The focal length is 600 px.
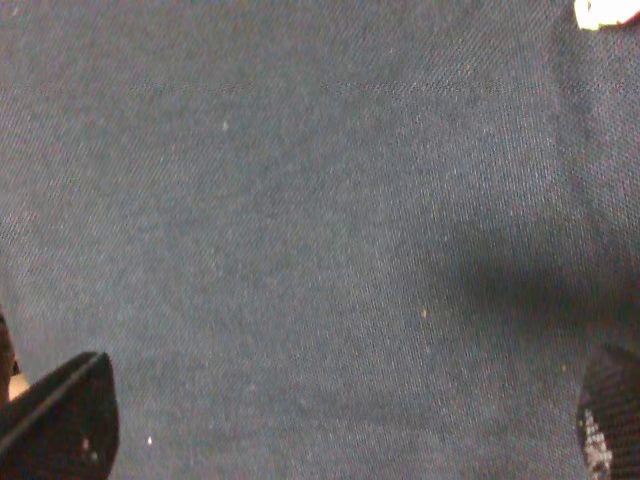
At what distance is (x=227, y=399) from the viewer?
0.323 meters

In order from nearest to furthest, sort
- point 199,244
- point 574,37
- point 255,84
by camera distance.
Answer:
point 574,37
point 255,84
point 199,244

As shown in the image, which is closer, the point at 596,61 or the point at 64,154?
the point at 596,61

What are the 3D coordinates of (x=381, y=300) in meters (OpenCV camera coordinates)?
(0.027, 0.028, 0.295)

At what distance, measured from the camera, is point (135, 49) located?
286 mm

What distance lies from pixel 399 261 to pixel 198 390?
0.426ft

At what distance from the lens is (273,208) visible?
0.293 meters

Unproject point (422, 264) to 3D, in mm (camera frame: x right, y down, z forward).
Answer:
(46, 10, 287)

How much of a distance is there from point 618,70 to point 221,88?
0.172 m

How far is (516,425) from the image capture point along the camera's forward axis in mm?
298

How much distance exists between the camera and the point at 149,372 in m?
0.328

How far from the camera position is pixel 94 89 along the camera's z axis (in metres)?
0.294

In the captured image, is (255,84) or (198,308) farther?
(198,308)

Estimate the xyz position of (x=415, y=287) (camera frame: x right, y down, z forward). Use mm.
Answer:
(43, 21, 290)

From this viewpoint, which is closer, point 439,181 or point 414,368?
point 439,181

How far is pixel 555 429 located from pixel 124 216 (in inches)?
9.32

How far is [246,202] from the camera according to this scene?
11.61 inches

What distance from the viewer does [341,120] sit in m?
0.277

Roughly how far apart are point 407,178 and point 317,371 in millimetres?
109

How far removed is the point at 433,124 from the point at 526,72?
0.142ft

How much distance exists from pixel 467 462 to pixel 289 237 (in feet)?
0.474

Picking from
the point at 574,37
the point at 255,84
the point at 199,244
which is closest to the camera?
the point at 574,37

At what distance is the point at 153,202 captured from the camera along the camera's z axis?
0.303m
